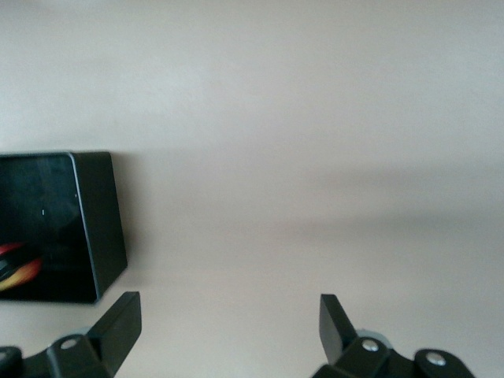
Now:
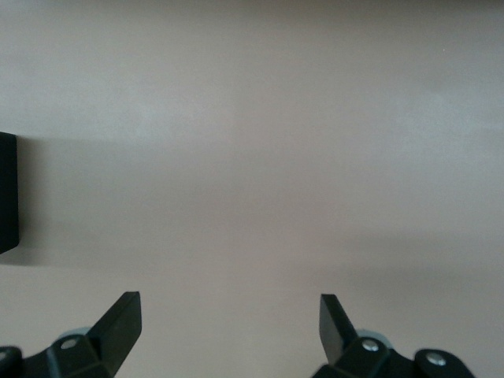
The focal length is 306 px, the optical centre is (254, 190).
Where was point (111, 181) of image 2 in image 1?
[219, 190]
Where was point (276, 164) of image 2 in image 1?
[418, 151]
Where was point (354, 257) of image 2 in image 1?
out of view
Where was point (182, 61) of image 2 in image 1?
[292, 36]
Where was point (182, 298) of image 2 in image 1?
[310, 311]
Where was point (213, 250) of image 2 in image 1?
[344, 257]
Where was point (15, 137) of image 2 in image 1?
[109, 153]
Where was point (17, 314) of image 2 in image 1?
hidden
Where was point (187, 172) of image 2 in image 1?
[308, 172]
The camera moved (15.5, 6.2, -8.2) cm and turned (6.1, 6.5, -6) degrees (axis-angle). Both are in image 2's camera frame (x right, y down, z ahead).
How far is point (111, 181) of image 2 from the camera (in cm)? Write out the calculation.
Match in image 1: (219, 190)
Lens distortion: small
With the camera's turn undone = (219, 190) rotated by (-6.1, -6.5, 6) degrees = (181, 217)
Shift in x = 181 - 111 = 70 px
Pixels from centre = 181 - 254 = -73 px
Depth = (focal length × move right - pixels from centre × move ahead) / shift = (306 × 15.5 - (-73) × (-8.2)) / 70 = (4743 - 598.6) / 70 = 4144.4 / 70 = 59.2 cm
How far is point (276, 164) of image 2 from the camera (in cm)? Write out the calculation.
Match in image 1: (418, 151)
Lens distortion: small
With the camera's turn undone = (418, 151) rotated by (-6.1, -6.5, 6) degrees = (376, 200)
Shift in x = 376 - 276 = 100 px
Pixels from centre = 376 - 254 = 122 px
Depth = (focal length × move right - pixels from centre × move ahead) / shift = (306 × 15.5 - 122 × (-8.2)) / 100 = (4743 - (-1000.4)) / 100 = 5743.4 / 100 = 57.4 cm
